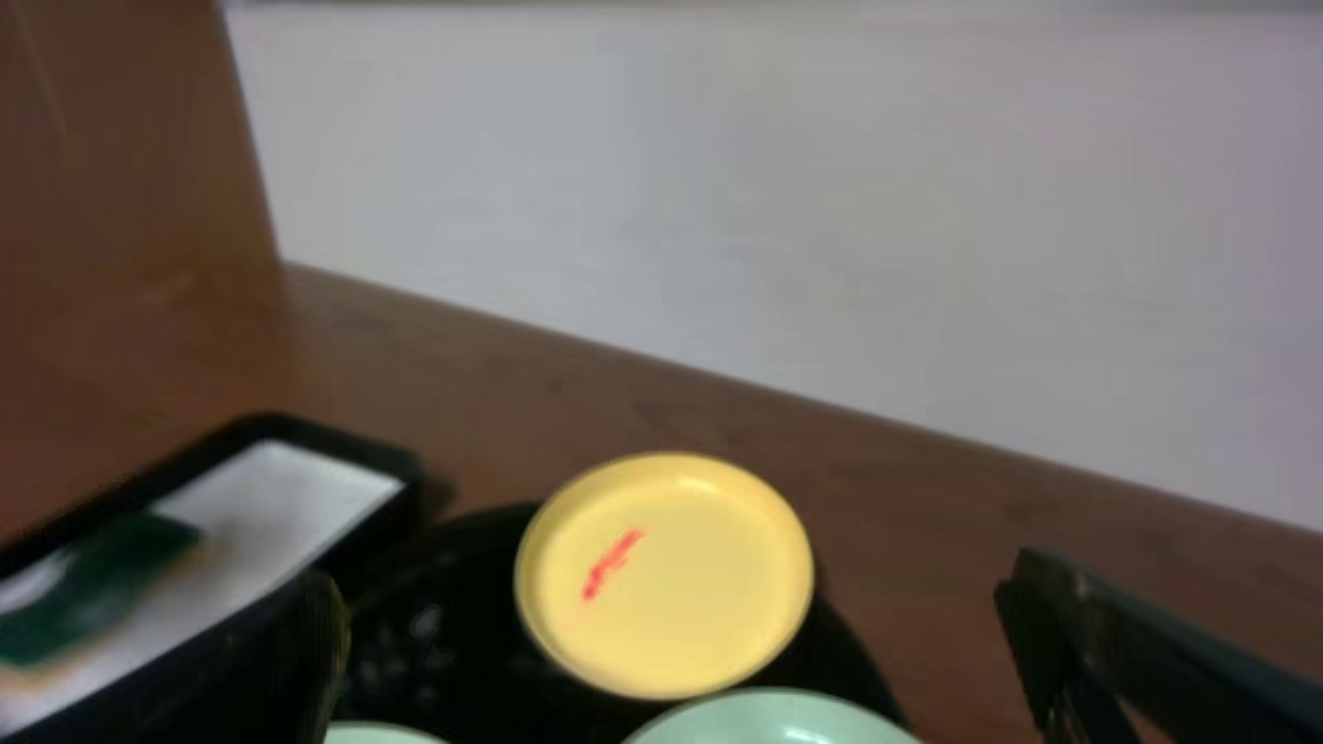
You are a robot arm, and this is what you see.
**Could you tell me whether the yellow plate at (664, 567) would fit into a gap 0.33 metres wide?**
yes

